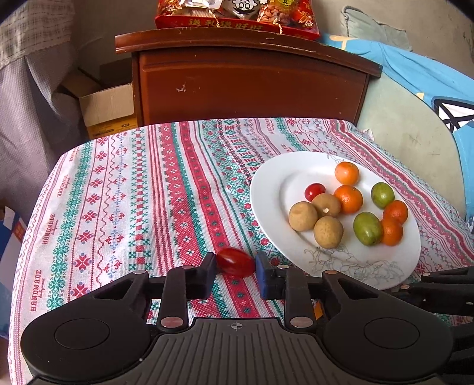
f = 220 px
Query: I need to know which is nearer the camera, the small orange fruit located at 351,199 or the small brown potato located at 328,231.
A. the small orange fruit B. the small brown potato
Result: B
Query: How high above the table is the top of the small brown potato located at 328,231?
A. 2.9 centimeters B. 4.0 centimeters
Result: A
